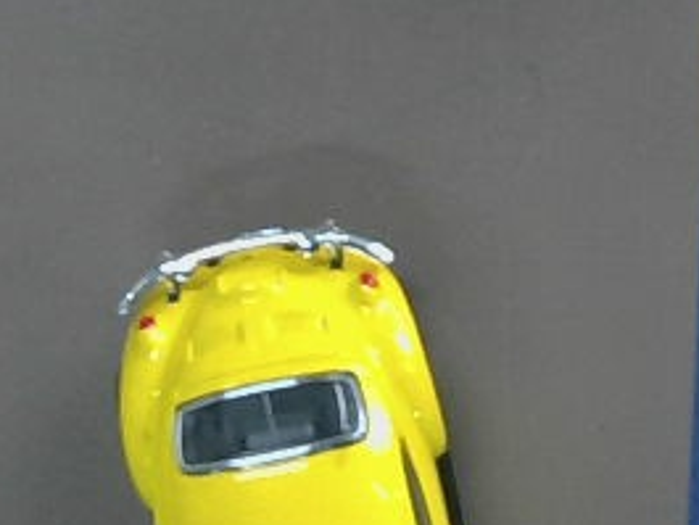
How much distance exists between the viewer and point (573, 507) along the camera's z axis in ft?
0.65

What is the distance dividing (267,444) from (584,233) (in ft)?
0.20

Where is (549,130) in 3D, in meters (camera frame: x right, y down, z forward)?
(0.031, -0.021, 0.190)

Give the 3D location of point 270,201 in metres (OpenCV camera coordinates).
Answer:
(-0.012, -0.009, 0.193)

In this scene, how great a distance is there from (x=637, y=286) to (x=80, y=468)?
94 mm

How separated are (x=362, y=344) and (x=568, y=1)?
0.06m

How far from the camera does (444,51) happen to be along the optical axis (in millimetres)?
189

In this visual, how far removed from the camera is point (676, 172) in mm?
190

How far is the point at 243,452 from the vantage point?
16.5 cm

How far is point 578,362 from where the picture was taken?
0.19m

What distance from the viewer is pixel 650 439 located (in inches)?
7.70

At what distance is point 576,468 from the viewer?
196 mm

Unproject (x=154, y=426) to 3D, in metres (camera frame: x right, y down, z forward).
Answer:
(-0.027, 0.023, 0.173)

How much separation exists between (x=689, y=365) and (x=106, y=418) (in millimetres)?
94

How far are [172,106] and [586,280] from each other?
0.07 metres

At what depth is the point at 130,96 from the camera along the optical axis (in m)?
0.19

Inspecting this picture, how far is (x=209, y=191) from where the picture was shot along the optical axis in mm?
193
